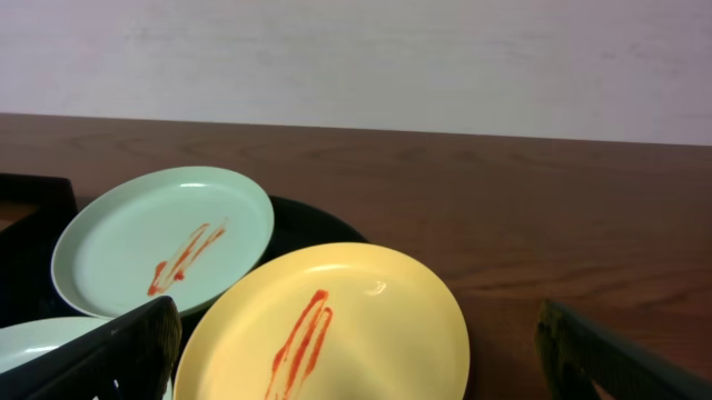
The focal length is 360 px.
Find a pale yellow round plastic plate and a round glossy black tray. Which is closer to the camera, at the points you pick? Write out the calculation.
Pale yellow round plastic plate: at (378, 322), depth: about 26.1 cm
Round glossy black tray: at (316, 222), depth: about 36.6 cm
Comparison: 26.1 < 36.6
Closer: pale yellow round plastic plate
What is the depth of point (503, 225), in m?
0.376
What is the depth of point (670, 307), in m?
0.284
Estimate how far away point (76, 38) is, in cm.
56.6
